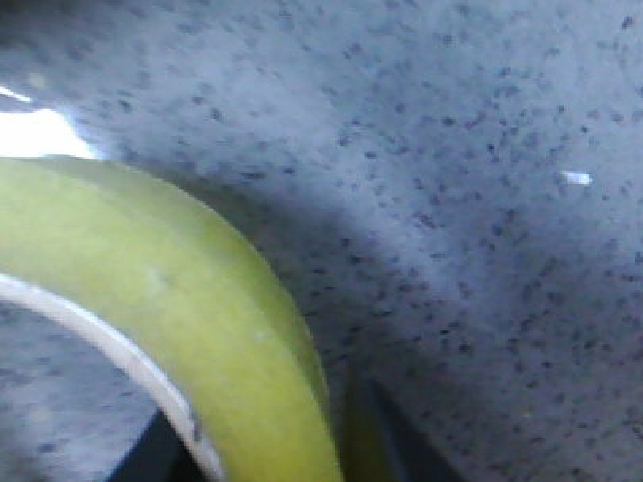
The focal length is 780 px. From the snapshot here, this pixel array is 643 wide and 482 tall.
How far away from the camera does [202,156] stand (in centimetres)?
18.3

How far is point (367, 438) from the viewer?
9.7 cm

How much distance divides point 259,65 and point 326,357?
0.231 ft

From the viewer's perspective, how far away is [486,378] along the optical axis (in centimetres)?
18.8

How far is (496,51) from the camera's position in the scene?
0.185m

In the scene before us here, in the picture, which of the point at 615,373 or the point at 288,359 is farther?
the point at 615,373

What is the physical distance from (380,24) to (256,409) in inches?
4.43

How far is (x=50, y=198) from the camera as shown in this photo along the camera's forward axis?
0.322 feet

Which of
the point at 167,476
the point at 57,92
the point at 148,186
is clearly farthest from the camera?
the point at 57,92

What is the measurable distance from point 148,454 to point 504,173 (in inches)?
4.76

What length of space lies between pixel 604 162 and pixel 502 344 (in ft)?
0.158

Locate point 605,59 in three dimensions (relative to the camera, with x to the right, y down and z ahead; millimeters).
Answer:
(65, -42, 186)

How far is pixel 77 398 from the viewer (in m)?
0.184

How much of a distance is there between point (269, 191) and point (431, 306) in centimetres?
4.7

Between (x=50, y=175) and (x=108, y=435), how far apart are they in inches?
4.06

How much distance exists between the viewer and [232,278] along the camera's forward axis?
10.5cm

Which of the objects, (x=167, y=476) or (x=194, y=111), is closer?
(x=167, y=476)

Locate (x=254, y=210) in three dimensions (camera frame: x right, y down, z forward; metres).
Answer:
(-0.016, -0.007, 0.184)

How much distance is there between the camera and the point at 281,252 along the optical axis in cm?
18.4

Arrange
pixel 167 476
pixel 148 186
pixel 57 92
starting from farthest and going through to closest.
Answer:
pixel 57 92 > pixel 148 186 > pixel 167 476

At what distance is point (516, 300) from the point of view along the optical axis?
18.7cm

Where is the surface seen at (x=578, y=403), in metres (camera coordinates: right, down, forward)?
(0.060, 0.038, 0.189)

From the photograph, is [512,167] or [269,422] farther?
[512,167]
